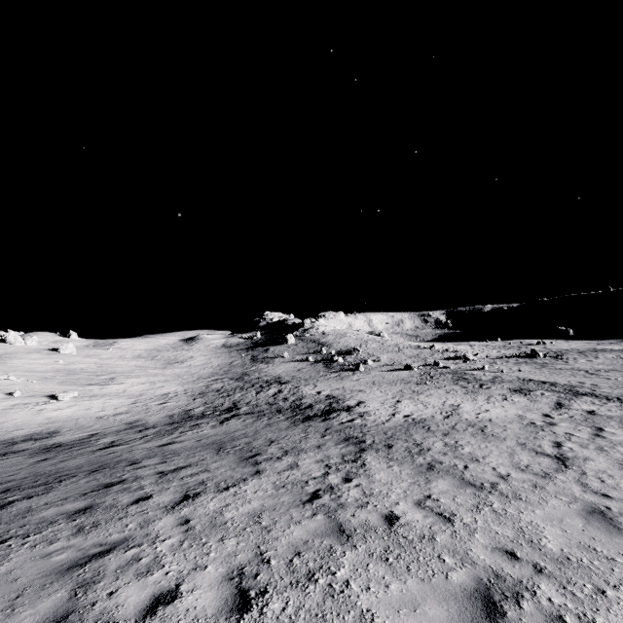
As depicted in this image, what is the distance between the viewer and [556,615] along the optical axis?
3715mm

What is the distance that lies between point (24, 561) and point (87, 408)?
28.0 meters

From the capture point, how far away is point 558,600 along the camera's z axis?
3.96m

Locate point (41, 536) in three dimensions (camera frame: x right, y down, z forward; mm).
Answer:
(-5078, 4236, 5855)

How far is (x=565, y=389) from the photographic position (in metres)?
23.9

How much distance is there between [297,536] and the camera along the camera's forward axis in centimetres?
557

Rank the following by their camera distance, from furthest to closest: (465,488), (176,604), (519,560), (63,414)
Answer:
1. (63,414)
2. (465,488)
3. (519,560)
4. (176,604)

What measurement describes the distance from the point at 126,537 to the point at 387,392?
24.5 metres

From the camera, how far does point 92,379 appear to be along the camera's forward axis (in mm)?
44688

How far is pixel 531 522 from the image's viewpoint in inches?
235

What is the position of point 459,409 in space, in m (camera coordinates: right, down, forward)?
(9.03, 5.95, 18.95)

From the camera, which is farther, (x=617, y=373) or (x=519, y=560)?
(x=617, y=373)

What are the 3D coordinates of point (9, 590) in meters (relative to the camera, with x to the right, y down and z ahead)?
(-4.18, 3.86, 4.31)

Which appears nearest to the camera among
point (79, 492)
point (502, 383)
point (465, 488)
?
point (465, 488)

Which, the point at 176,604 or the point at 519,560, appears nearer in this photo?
the point at 176,604

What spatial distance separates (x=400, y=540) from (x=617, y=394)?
978 inches

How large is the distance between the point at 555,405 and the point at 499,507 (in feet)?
52.8

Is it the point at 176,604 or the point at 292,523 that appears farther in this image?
the point at 292,523

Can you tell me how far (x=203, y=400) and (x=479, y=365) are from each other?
37783 mm

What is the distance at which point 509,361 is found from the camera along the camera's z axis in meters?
48.3

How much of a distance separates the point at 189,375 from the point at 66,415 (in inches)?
1197

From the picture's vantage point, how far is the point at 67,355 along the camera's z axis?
64.6 meters

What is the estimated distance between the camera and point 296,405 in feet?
81.3
